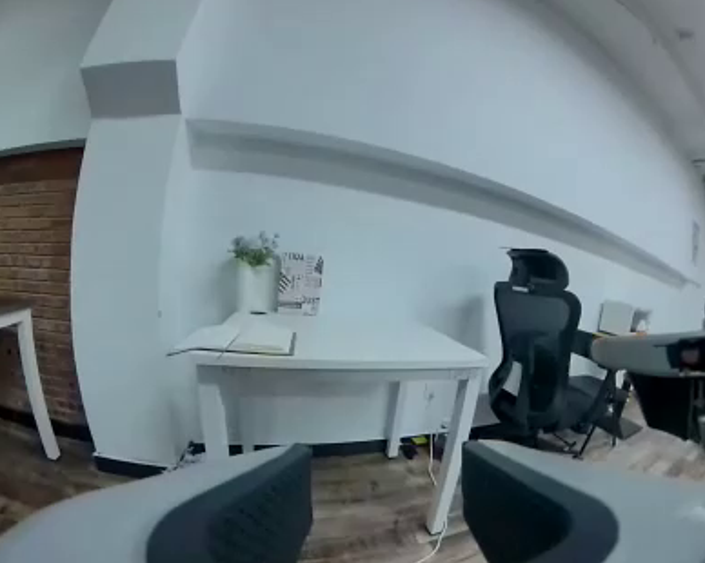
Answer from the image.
1. What distance is there between the notebook seen at (244, 342) and the surface at (509, 231) in centimeters? Number only.
145.0
2. Quick one: the surface at (509, 231) nearer the lens than the notebook seen at (244, 342)?
No
3. So how far away from us is the surface at (529, 162) in this picture in centimeters? Number only.
123.8
4. How far would I have to move to get from the surface at (273, 342) to the surface at (526, 402) in a straight line in centimeters? Number only.
109.9
5. Could you estimate how far the surface at (347, 444) is from the camera in centimeters? Number only.
127.6
6. Say how far the surface at (275, 462) is from the surface at (529, 162). (Unit: centimeters) Number only.
165.8
